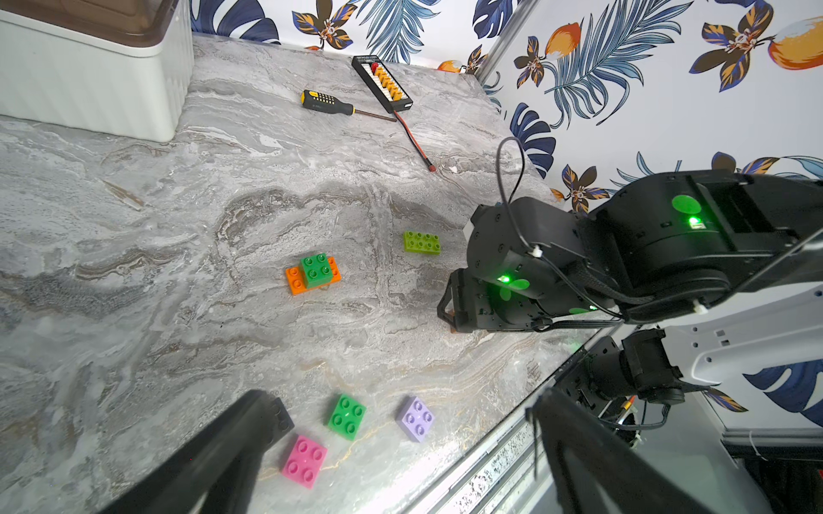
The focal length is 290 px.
The sideways and vertical offset from the gripper's axis to the green brick at (x=347, y=416) is 0.062 meters left and 0.205 meters down.
With the gripper as reference, the long orange lego brick at (x=295, y=279) sits to the left.
The planar move that aligns the end effector with the pink square brick at (x=307, y=457) is 0.095 meters left and 0.211 meters down.
Looking down the gripper's axis, the fingertips are behind the pink square brick at (x=307, y=457) by 0.098 meters.
The approach-axis offset between the TCP and the green brick at (x=347, y=416) is 0.134 meters.
Measured along the approach axis, the fingertips are short of the long orange lego brick at (x=295, y=279) by 0.241 meters.
